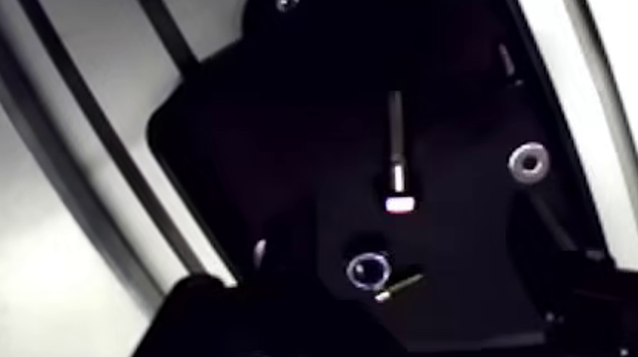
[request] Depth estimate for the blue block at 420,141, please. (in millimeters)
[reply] blue block not found
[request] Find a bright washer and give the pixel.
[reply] 528,160
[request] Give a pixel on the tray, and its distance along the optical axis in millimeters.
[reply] 262,150, 237 mm
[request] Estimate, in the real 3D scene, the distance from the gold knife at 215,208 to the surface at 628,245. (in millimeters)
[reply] not visible
